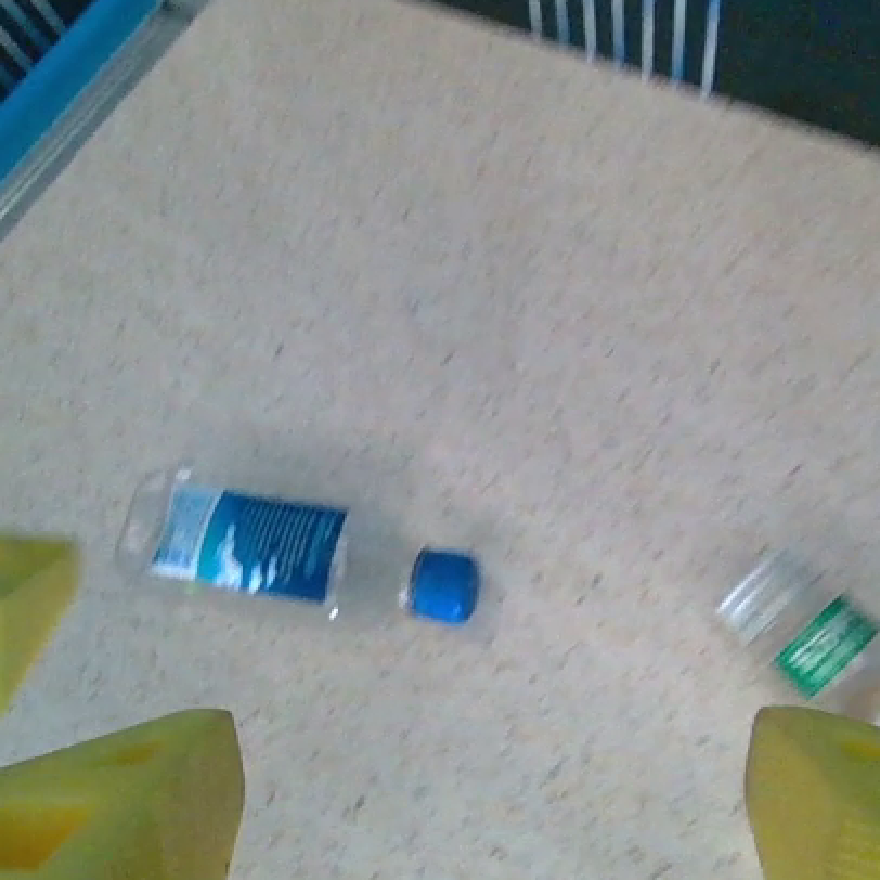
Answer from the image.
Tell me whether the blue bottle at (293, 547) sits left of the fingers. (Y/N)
Y.

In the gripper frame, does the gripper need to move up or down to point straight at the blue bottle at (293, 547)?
Down.

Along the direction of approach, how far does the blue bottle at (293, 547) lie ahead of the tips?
Around 22.9 cm.

